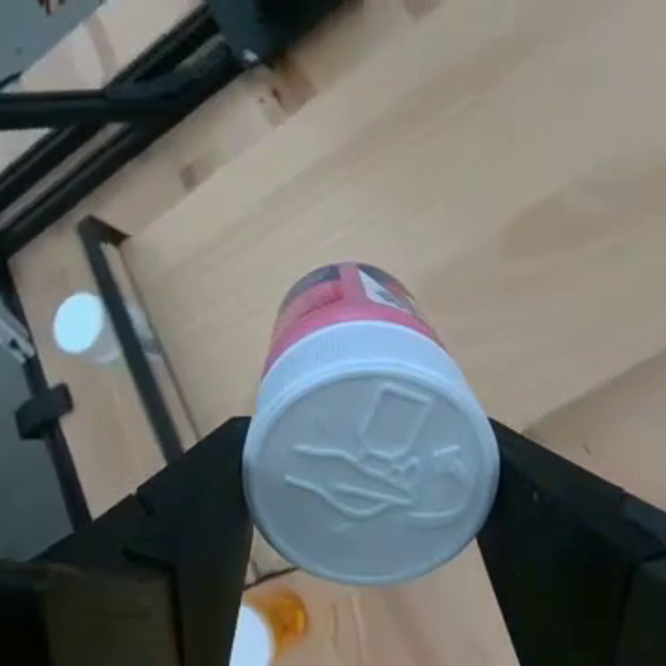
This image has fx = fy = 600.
sensor-to-white cap located at 370,444 distance:
8.7 cm
width of the white cap located at 370,444:
3.7 cm
